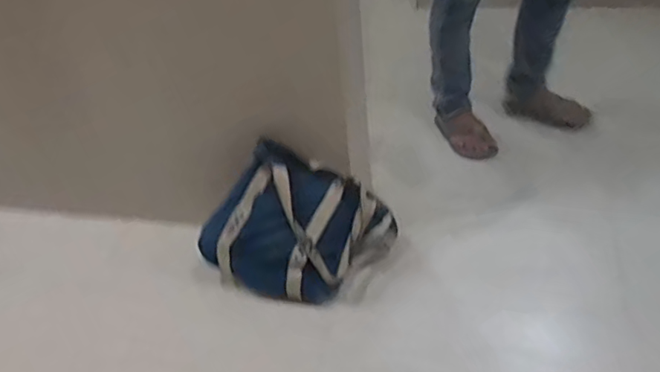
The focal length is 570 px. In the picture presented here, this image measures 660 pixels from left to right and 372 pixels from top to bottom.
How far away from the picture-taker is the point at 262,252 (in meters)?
1.256

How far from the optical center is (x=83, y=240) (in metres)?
1.528

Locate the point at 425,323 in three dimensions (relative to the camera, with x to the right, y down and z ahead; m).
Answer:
(0.205, 0.295, 1.230)

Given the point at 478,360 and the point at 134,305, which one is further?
the point at 134,305

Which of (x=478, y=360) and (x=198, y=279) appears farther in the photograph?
(x=198, y=279)

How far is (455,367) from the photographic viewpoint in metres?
1.143

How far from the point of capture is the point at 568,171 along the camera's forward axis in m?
1.482

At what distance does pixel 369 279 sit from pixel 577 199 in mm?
571

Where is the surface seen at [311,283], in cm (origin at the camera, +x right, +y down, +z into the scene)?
(-4.0, 21.0, 124.1)

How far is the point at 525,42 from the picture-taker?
1.613 m

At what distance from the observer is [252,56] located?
1.148m

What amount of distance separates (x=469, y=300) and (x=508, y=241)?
172 millimetres

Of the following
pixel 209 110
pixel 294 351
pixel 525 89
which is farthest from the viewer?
pixel 525 89

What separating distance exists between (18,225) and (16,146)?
21.3 centimetres

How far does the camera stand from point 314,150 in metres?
1.297

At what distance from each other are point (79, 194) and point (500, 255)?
112.6 centimetres

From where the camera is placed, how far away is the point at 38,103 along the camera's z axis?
1.392 meters

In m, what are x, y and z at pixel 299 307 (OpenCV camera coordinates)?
(-0.068, 0.269, 1.265)

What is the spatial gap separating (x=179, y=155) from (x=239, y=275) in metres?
0.357

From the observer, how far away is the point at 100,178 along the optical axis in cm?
152.9

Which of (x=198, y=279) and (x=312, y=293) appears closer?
(x=312, y=293)

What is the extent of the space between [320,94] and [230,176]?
0.385 m

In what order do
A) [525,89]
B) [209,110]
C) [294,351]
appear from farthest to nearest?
[525,89] > [209,110] > [294,351]
